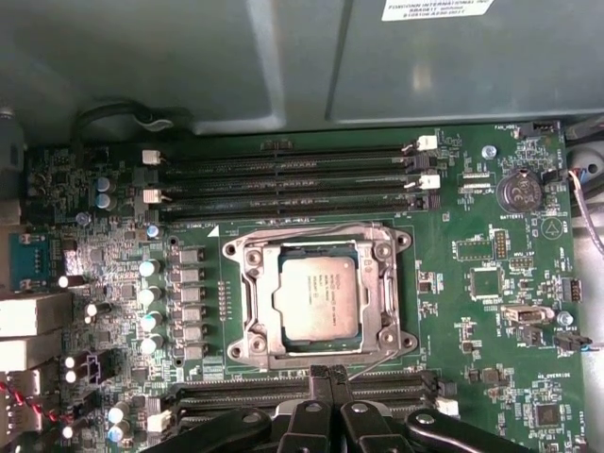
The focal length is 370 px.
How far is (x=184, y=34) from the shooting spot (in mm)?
119

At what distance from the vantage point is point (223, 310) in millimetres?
205

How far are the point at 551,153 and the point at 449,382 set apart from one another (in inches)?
5.49

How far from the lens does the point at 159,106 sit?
0.176m

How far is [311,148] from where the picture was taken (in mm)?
207

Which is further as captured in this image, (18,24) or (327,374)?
(327,374)

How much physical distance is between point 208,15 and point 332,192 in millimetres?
113

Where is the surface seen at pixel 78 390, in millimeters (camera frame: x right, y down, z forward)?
(-123, 88, 203)

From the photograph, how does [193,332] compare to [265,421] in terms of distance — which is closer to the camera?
[265,421]

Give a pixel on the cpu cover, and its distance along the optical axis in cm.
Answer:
[251, 311], 20.1 cm

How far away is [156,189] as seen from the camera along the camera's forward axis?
190 mm

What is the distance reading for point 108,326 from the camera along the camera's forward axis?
0.673ft

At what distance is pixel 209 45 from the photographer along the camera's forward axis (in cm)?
12.6

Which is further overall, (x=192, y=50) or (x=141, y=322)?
(x=141, y=322)

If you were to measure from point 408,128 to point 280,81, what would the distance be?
8.9 cm

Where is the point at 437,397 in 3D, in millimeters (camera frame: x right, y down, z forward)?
(70, 86, 191)

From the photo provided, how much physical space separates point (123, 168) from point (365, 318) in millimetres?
157

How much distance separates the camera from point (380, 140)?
207 millimetres
